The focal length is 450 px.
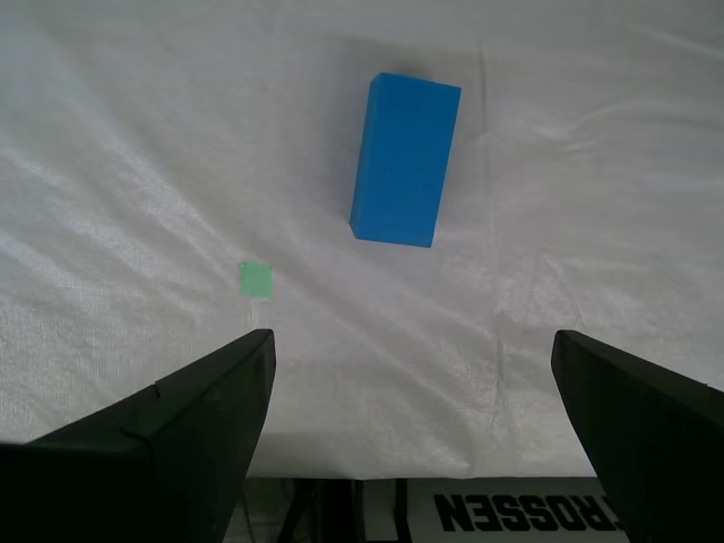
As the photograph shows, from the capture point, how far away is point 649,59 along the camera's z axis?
9.92 inches

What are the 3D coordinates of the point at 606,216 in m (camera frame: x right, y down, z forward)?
(0.149, -0.037, 0.279)

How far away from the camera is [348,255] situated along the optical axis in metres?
0.264

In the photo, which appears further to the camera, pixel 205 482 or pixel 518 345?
pixel 518 345

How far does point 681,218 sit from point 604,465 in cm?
26.4

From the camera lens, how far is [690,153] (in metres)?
0.272

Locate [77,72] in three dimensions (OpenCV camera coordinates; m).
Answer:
(-0.146, -0.101, 0.220)

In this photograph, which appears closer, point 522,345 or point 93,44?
point 93,44

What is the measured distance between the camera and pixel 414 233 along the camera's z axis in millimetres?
226

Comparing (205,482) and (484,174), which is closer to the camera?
(205,482)

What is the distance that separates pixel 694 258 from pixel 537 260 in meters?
0.112

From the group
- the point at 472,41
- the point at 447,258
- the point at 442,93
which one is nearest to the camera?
the point at 442,93

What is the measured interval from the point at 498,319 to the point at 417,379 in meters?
0.066

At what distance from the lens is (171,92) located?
22.7 cm

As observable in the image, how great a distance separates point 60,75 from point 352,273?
18.0cm

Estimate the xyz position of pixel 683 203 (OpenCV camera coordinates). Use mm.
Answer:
(201, -47, 282)

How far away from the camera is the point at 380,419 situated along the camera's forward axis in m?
0.299

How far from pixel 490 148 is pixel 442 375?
0.147m

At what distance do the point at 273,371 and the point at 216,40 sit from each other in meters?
0.192

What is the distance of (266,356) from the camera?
0.327 ft

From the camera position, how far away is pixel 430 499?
523 mm

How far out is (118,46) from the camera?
21.9cm

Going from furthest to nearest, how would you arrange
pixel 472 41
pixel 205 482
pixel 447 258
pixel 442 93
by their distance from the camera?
pixel 447 258, pixel 472 41, pixel 442 93, pixel 205 482
